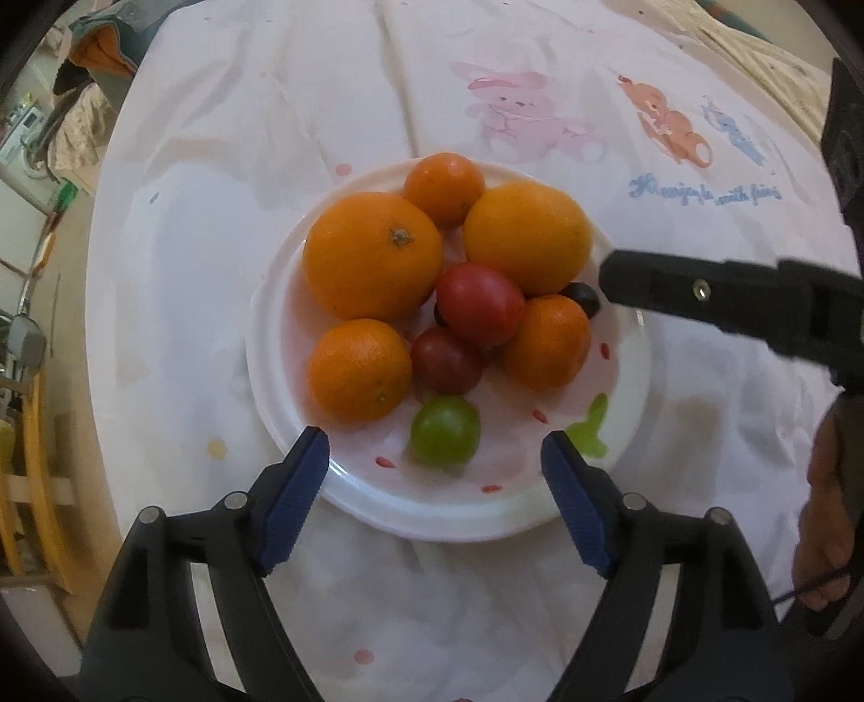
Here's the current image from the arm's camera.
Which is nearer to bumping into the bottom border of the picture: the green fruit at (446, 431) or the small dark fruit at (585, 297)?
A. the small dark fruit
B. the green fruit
B
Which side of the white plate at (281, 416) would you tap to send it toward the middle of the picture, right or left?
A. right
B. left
B
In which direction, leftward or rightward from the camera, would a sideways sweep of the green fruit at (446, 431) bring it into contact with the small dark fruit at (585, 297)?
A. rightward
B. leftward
A
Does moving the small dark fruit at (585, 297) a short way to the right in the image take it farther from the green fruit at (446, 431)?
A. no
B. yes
B
